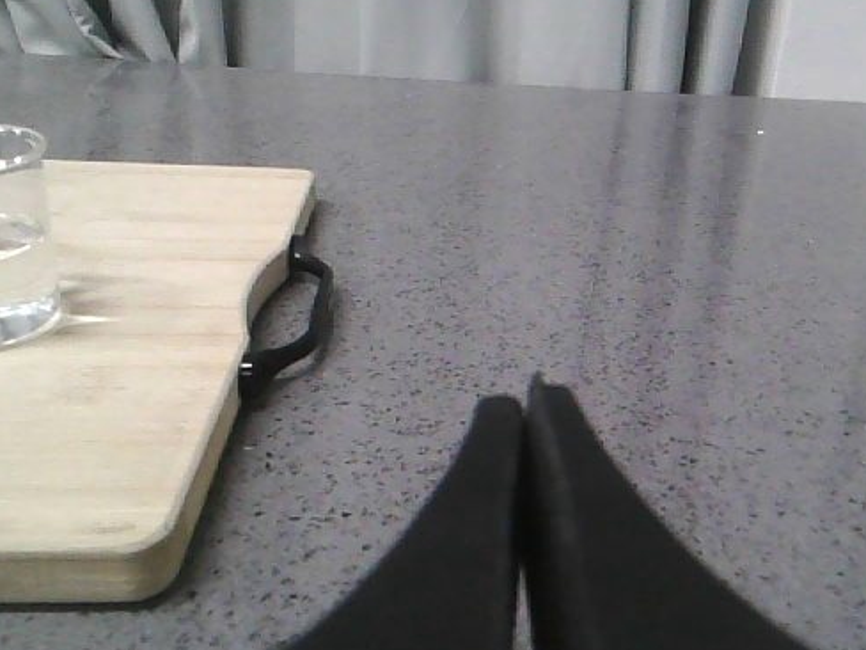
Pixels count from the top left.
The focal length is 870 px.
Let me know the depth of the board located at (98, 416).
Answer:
0.246 metres
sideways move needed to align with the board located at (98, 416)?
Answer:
left 0.119 metres
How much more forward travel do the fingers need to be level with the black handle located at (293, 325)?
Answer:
0.209 metres
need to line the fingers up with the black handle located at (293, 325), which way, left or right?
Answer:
left
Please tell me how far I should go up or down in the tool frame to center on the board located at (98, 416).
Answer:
down 0.068 metres
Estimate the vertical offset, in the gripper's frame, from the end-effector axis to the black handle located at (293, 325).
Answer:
down 0.090 metres
